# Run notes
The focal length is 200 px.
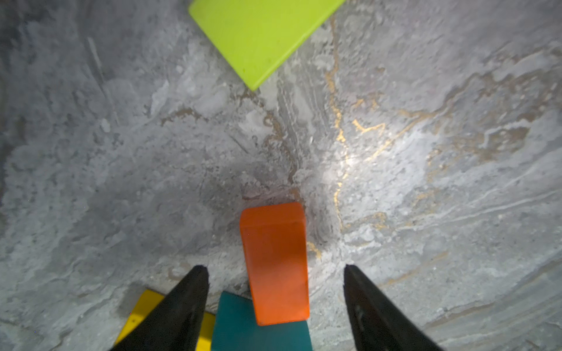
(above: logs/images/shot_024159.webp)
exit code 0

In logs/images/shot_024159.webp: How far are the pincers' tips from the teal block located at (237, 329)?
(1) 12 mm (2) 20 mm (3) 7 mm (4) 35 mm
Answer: 4
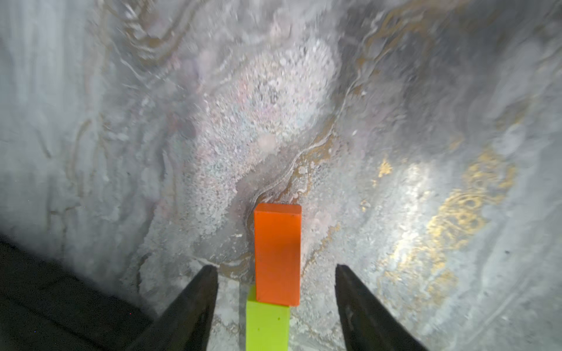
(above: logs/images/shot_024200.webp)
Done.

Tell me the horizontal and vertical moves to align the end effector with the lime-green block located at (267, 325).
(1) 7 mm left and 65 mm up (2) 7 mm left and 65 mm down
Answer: 2
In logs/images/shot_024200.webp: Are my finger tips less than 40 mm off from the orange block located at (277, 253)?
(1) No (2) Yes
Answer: 2
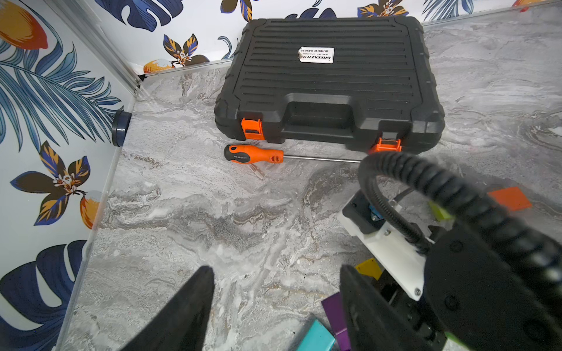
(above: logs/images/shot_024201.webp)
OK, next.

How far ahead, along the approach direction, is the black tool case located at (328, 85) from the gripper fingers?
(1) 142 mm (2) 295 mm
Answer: 2
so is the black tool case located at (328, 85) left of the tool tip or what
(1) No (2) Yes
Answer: 1
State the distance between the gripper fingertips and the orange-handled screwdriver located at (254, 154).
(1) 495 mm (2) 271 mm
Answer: 2
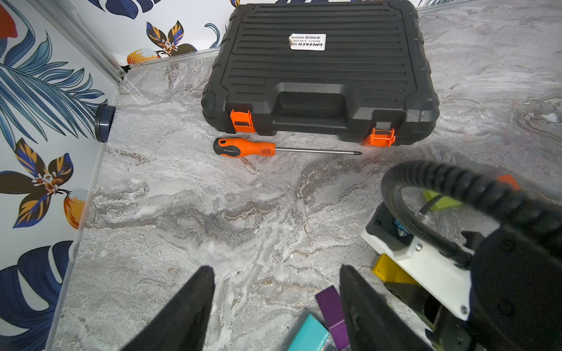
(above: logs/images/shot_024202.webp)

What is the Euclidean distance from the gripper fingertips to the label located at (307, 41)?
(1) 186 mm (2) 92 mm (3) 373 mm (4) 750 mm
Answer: 3
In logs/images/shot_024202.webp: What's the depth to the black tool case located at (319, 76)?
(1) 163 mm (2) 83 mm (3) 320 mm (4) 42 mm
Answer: 3
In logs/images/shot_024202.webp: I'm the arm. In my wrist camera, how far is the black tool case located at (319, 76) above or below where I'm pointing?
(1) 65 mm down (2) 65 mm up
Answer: 2
